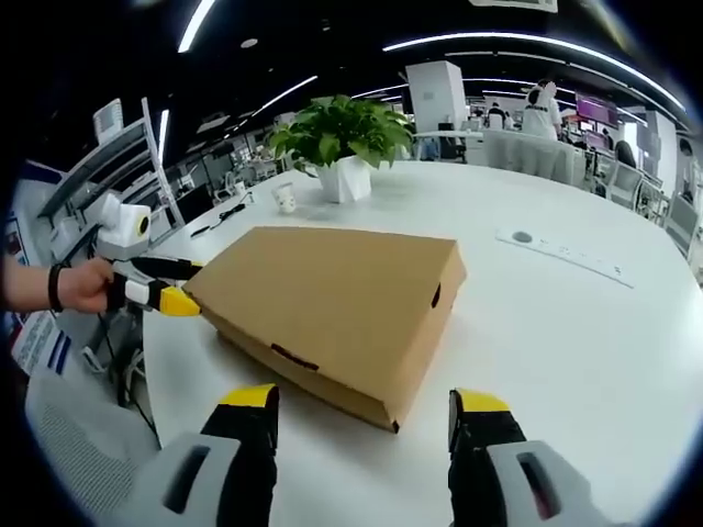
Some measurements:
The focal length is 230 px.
Q1. Tell me how far into the scene point column 439, row 122 sits, measured from the camera. [mm] Number only.
A1. 3962

Q2. Can you tell me which is farther away, point column 348, row 480 or point column 317, row 447?
A2. point column 317, row 447

Q3. Estimate how far point column 502, row 368 lies from point column 317, row 357 in the physical scene. [mm] Number only.
A3. 171

Q4. What depth does the camera see point column 502, row 368 at? [mm] Number only.
A4. 178

Q5. Quick one: point column 430, row 108 or point column 254, row 313, which is farther out from the camera?
A5. point column 430, row 108

Q6. How far away from the viewer does point column 317, row 357 sit? [mm] Number only.
A6. 121

Q7. Taking depth into account, what's the distance between point column 430, row 108 and point column 254, row 313? [mm] Number only.
A7. 5582

